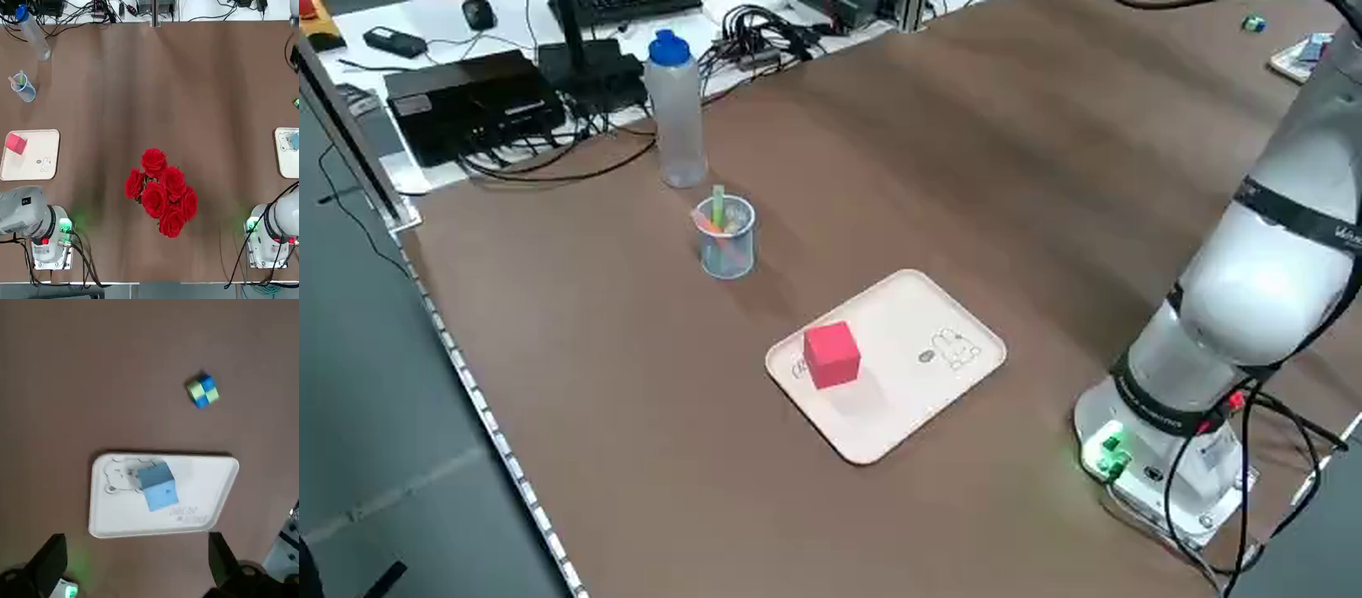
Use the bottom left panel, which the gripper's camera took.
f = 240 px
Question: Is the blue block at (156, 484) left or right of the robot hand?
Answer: Right!

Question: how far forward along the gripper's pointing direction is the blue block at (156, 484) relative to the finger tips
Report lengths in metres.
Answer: Looks like 0.28 m.

